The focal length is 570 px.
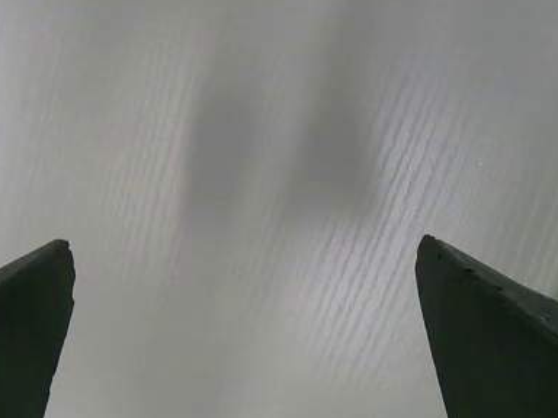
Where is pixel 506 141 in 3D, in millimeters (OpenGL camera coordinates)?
(88, 26, -221)

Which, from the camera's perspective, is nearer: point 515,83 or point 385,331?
point 515,83

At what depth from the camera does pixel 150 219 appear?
0.23 m

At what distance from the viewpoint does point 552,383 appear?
0.09m

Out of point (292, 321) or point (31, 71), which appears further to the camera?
point (292, 321)

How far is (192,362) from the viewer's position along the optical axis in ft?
0.81

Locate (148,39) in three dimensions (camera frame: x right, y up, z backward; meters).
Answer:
(-0.050, 0.064, -0.212)

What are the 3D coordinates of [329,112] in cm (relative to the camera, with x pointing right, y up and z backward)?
(1.9, 3.7, -21.8)

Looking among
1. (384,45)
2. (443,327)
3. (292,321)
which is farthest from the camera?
(292,321)

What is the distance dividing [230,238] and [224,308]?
1.20 inches

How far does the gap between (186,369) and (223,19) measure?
0.480 feet

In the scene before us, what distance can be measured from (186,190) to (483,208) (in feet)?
0.39

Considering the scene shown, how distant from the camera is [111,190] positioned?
8.95 inches

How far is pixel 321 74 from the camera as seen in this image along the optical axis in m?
0.21

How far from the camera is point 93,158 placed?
8.81 inches

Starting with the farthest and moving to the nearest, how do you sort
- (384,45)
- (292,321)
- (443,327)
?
(292,321) → (384,45) → (443,327)

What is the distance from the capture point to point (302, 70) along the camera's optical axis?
8.44 inches

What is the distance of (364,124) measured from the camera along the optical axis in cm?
21.9

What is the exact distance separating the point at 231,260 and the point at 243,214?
0.067 feet

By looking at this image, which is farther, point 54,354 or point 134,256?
point 134,256

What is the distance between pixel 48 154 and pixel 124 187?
0.03m

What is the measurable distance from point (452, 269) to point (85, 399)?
190mm

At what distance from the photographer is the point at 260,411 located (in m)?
0.25
